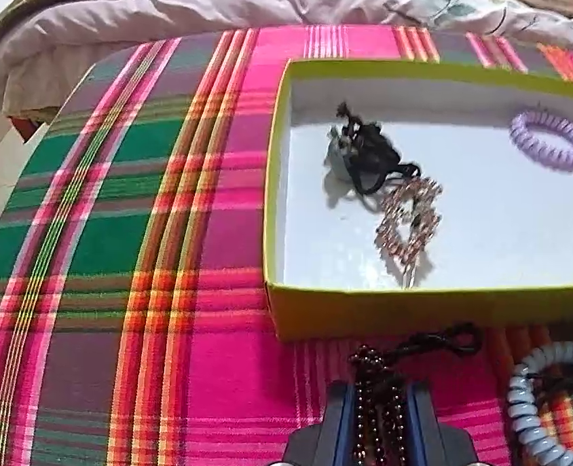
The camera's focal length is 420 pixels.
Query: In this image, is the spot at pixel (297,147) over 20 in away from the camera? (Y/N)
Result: N
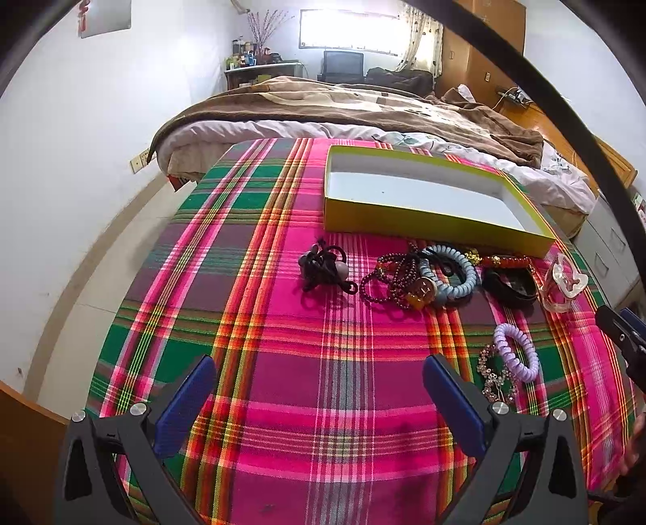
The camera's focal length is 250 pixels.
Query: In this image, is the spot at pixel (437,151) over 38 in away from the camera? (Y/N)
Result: N
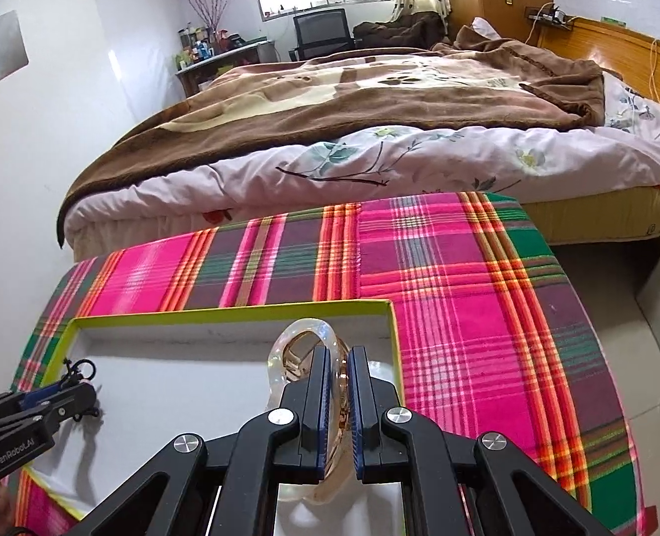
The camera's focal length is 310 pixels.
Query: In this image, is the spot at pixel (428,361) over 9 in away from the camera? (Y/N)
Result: N
